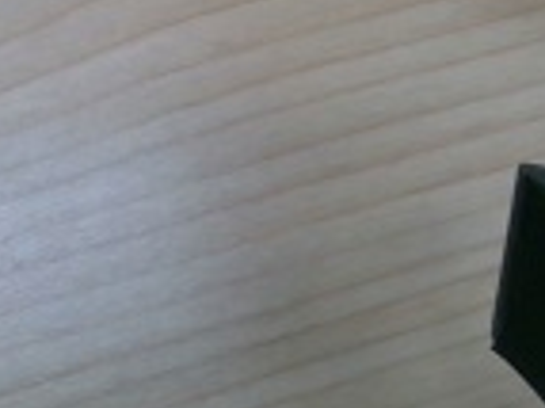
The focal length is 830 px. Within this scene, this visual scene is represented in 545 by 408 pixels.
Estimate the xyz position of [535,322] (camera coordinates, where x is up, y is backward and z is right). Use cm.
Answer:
(-1.2, -9.7, 2.7)

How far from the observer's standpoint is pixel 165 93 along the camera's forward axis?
0.135 metres

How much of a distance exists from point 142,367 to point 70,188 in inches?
1.15

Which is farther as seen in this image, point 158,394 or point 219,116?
point 219,116

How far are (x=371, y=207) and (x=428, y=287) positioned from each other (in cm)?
1.5

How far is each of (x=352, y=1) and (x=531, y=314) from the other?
7.5 cm

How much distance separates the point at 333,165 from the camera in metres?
0.136

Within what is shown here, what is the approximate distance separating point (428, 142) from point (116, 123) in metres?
0.051

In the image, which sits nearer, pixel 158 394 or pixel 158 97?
pixel 158 394

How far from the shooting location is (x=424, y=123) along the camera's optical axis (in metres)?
0.145

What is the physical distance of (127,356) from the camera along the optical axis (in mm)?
114

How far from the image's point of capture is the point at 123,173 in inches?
4.98

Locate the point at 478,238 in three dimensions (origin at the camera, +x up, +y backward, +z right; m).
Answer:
(-0.005, -0.137, 0.030)

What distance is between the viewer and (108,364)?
113mm

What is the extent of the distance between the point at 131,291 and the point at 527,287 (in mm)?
52

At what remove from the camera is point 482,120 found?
0.484 ft

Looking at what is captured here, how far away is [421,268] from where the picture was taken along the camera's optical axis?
13.2 centimetres

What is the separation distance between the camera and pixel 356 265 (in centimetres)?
12.9

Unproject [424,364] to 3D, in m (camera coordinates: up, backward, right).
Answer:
(-0.022, -0.125, 0.021)

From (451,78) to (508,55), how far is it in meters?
0.013
